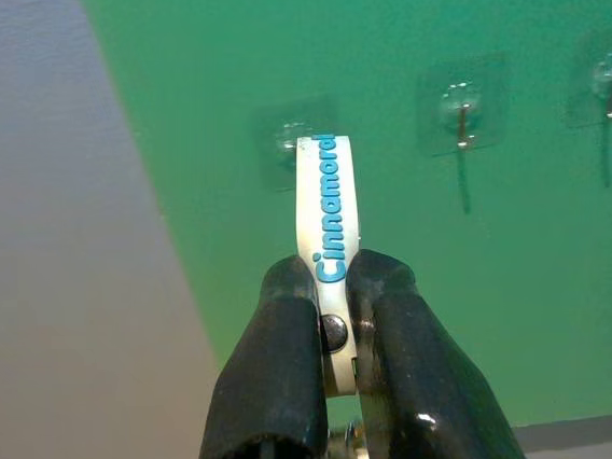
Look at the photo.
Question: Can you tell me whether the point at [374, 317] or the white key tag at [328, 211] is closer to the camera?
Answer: The point at [374, 317]

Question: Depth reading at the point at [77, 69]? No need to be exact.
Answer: 234 mm

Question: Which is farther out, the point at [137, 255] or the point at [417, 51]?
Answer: The point at [137, 255]

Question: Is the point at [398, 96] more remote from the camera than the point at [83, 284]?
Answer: Nope

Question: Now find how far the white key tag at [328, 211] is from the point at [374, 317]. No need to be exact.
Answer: 38 mm

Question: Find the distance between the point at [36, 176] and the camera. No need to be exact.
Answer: 266 mm

